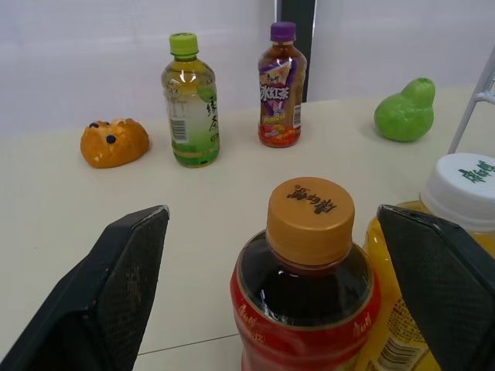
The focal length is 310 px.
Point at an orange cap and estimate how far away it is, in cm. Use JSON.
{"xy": [310, 212], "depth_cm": 10.0}
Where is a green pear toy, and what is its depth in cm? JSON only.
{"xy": [407, 113], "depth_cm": 41.3}
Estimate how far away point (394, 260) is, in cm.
9.3
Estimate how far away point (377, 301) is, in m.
0.121
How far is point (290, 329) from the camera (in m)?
0.107
